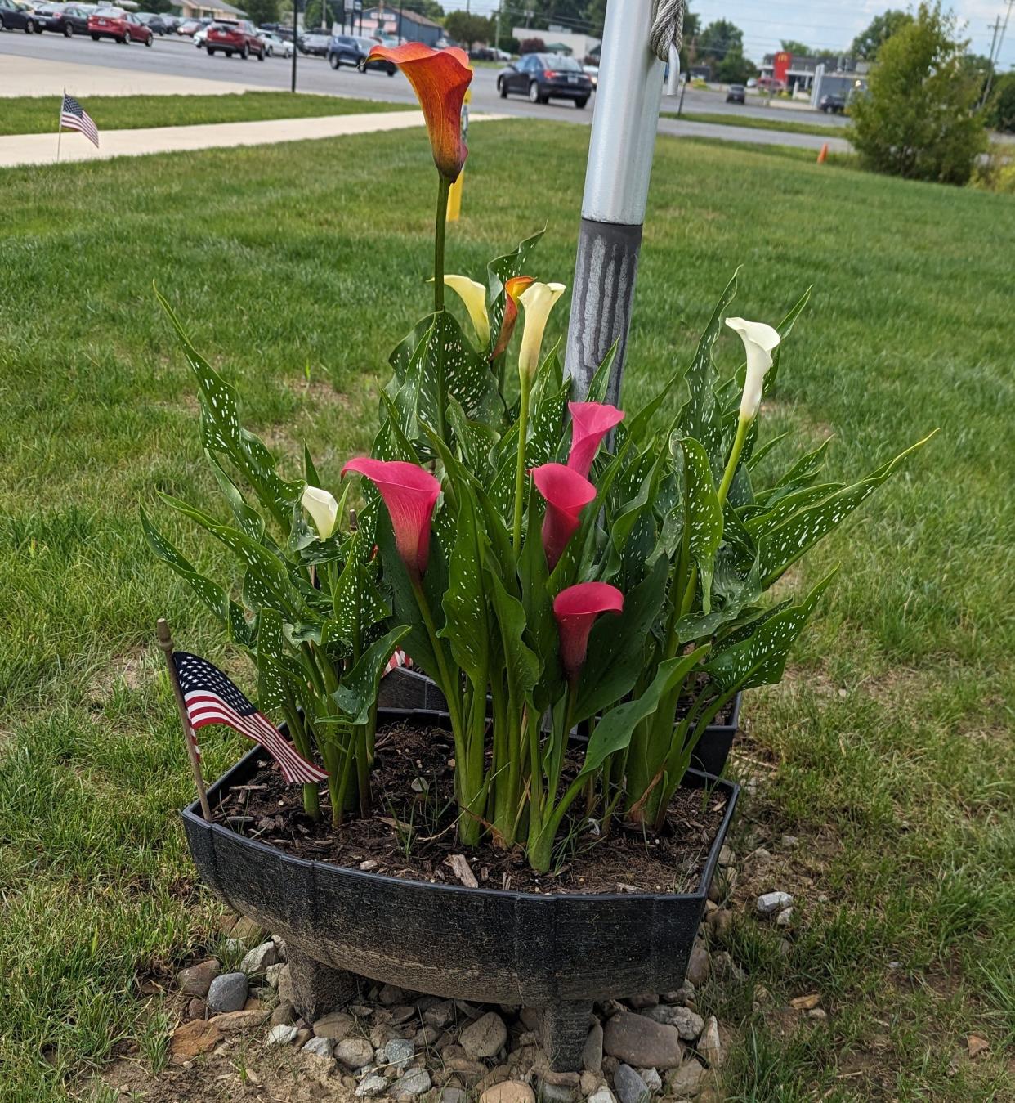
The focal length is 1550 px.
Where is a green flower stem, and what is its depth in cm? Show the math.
Location: (521, 464)
Endpoints: (515, 553), (524, 375)
Apparent size = √((524 - 515)² + (553 - 375)²) = 178 px
Real size ≈ 18.0 cm
Depth = focal length · real size / apparent size = 1550 · 18.0 / 178 = 156.7 cm
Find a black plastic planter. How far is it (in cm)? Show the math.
Location: (452, 926)
Endpoints: (201, 874), (686, 962)
Apparent size = √((686 - 201)² + (962 - 874)²) = 493 px
Real size ≈ 50.5 cm
Depth = focal length · real size / apparent size = 1550 · 50.5 / 493 = 158.8 cm
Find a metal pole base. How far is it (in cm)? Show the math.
Location: (601, 302)
Endpoints: (582, 397), (610, 223)
Apparent size = √((610 - 582)² + (397 - 223)²) = 176 px
Real size ≈ 20.8 cm
Depth = focal length · real size / apparent size = 1550 · 20.8 / 176 = 183.2 cm
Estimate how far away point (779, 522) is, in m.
1.670
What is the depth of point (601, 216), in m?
1.763
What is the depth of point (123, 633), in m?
2.395
